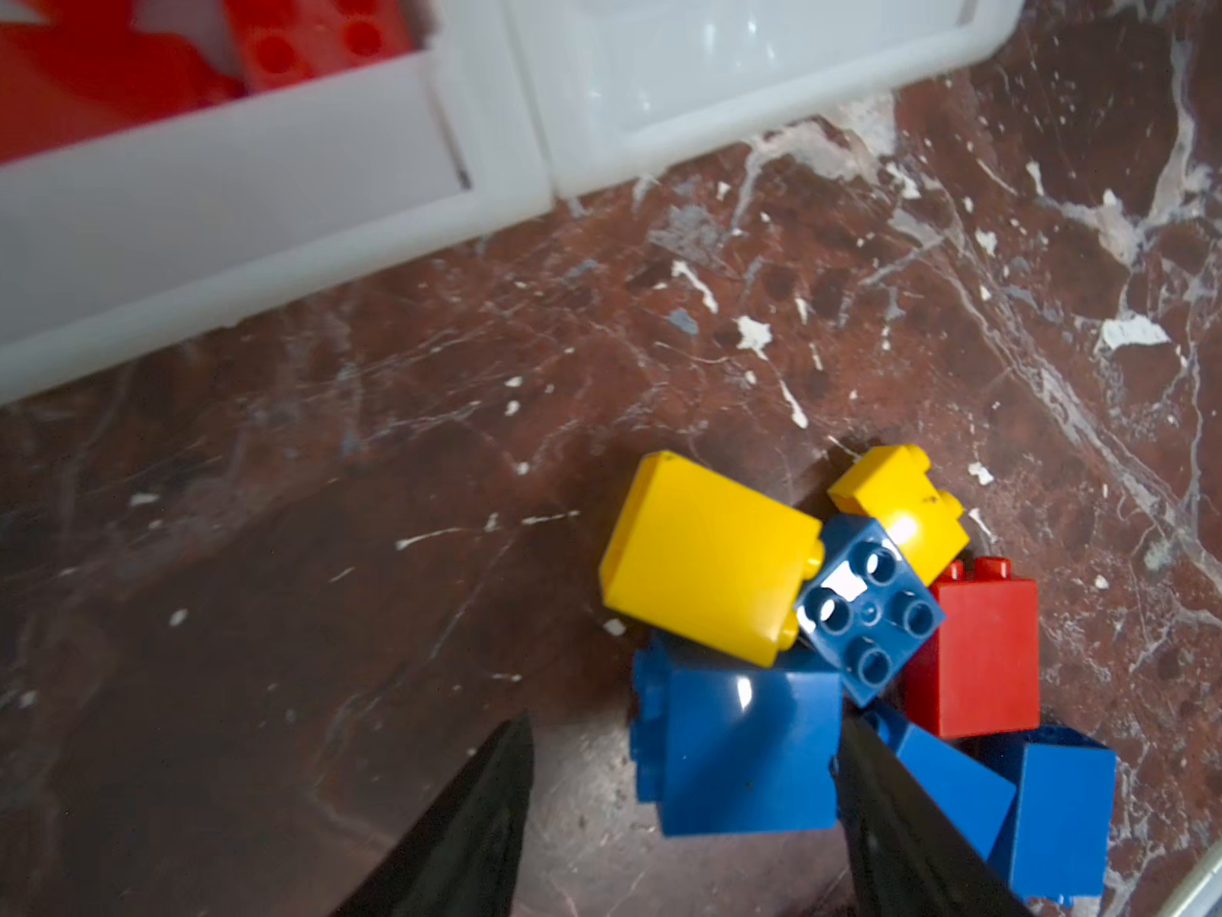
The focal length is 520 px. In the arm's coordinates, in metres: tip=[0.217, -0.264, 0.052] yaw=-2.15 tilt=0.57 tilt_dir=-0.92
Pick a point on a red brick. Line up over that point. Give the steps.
Red brick: at (977, 659)
Spot straight below the gripper: (672, 721)
Error right in the picture ≈ 0.088 m
Error up in the picture ≈ 0.001 m
Picture right, in the arm's axes = (cos(yaw), sin(yaw)) = (cos(-2.15), sin(-2.15)) = (-0.547, -0.837)
Picture up, in the arm's axes = (-sin(yaw), cos(yaw)) = (0.837, -0.547)
Move = error right × picture right + error up × picture up = 0.088 × (-0.547, -0.837) + 0.001 × (0.837, -0.547) = (-0.047, -0.074) m
Target = tip + move = (0.217, -0.264) + (-0.047, -0.074) = (0.170, -0.338) m
Distance to move = √((-0.047)² + (-0.074)²) = 0.088 m
Lined up already (within 0.02 m)? 0.088 ≥ 0.02, so no
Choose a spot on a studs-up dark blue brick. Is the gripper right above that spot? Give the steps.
Studs-up dark blue brick: at (864, 608)
Spot straight below the gripper: (672, 721)
Error right in the picture ≈ 0.051 m
Error up in the picture ≈ 0.017 m
Picture right, in the arm's axes = (cos(yaw), sin(yaw)) = (cos(-2.15), sin(-2.15)) = (-0.547, -0.837)
Picture up, in the arm's axes = (-sin(yaw), cos(yaw)) = (0.837, -0.547)
Move = error right × picture right + error up × picture up = 0.051 × (-0.547, -0.837) + 0.017 × (0.837, -0.547) = (-0.014, -0.052) m
Target = tip + move = (0.217, -0.264) + (-0.014, -0.052) = (0.203, -0.316) m
Distance to move = √((-0.014)² + (-0.052)²) = 0.054 m
Lined up (within 0.02 m)? 0.054 ≥ 0.02, so no
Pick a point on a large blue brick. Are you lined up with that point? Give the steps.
Large blue brick: at (740, 745)
Spot straight below the gripper: (672, 721)
Error right in the picture ≈ 0.015 m
Error up in the picture ≈ -0.006 m
Picture right, in the arm's axes = (cos(yaw), sin(yaw)) = (cos(-2.15), sin(-2.15)) = (-0.547, -0.837)
Picture up, in the arm's axes = (-sin(yaw), cos(yaw)) = (0.837, -0.547)
Move = error right × picture right + error up × picture up = 0.015 × (-0.547, -0.837) + (-0.006) × (0.837, -0.547) = (-0.013, -0.009) m
Target = tip + move = (0.217, -0.264) + (-0.013, -0.009) = (0.204, -0.273) m
Distance to move = √((-0.013)² + (-0.009)²) = 0.016 m
Lined up (within 0.02 m)? 0.016 < 0.02, so yes
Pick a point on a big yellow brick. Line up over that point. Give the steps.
Big yellow brick: at (707, 564)
Spot straight below the gripper: (672, 721)
Error right in the picture ≈ 0.008 m
Error up in the picture ≈ 0.030 m
Picture right, in the arm's axes = (cos(yaw), sin(yaw)) = (cos(-2.15), sin(-2.15)) = (-0.547, -0.837)
Picture up, in the arm's axes = (-sin(yaw), cos(yaw)) = (0.837, -0.547)
Move = error right × picture right + error up × picture up = 0.008 × (-0.547, -0.837) + 0.030 × (0.837, -0.547) = (0.021, -0.023) m
Target = tip + move = (0.217, -0.264) + (0.021, -0.023) = (0.238, -0.287) m
Distance to move = √(0.021² + (-0.023)²) = 0.031 m
Lined up already (within 0.02 m)? 0.031 ≥ 0.02, so no
